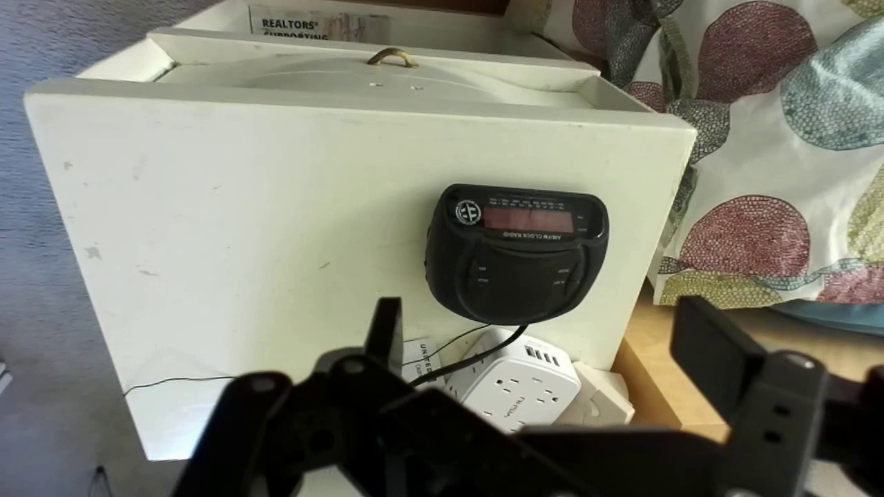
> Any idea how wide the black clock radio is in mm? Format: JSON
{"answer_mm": 132}
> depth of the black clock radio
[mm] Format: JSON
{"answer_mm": 359}
